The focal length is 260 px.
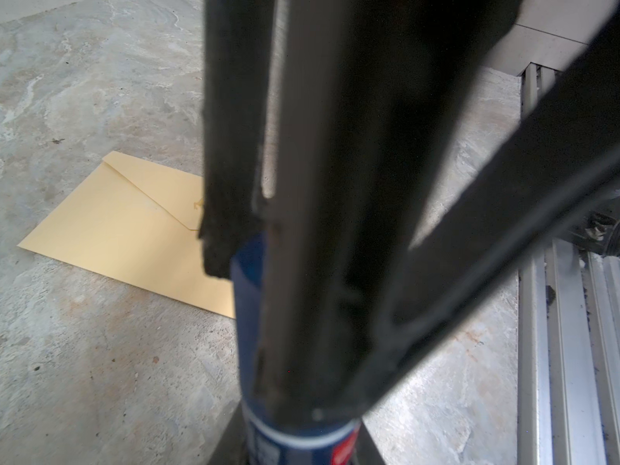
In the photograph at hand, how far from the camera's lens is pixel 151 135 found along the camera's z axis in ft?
0.878

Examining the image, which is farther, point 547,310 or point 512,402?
point 547,310

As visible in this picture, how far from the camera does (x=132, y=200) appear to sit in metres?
0.214

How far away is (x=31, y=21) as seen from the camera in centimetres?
37.0

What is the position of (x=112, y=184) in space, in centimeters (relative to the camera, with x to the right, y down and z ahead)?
(-17.5, -3.9, 21.9)

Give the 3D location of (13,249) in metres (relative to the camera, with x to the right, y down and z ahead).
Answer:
(-0.222, 0.011, 0.177)

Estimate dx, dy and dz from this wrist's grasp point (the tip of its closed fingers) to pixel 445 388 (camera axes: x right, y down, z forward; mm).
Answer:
(97, 40, 82)

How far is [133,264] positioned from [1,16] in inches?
19.98

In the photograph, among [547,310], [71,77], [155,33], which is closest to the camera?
[547,310]

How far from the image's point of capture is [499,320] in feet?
0.687

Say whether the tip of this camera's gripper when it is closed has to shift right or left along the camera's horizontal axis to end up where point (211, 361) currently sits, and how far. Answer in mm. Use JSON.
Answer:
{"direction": "left", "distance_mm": 55}

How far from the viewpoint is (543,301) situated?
8.91 inches

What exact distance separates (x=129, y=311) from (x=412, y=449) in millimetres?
196

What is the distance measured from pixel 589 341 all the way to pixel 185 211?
333 millimetres

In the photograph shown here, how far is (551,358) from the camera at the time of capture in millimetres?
201

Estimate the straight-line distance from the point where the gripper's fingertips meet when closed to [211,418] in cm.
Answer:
8.2

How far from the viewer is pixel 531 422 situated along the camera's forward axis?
0.169m

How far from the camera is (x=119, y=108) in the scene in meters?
0.285

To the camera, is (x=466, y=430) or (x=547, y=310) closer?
(x=466, y=430)

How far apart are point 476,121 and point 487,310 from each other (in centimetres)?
27.0

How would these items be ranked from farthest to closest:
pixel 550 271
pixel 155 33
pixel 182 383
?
pixel 155 33, pixel 550 271, pixel 182 383

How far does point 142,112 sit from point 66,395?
268 mm

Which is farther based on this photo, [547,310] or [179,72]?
[179,72]

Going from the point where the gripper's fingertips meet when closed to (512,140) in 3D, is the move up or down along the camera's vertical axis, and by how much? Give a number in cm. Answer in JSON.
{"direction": "up", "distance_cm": 6.6}

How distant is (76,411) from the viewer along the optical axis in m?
0.131

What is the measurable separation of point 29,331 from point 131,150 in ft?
0.554

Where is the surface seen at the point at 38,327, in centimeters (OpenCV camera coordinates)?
(-17.5, 5.7, 15.0)
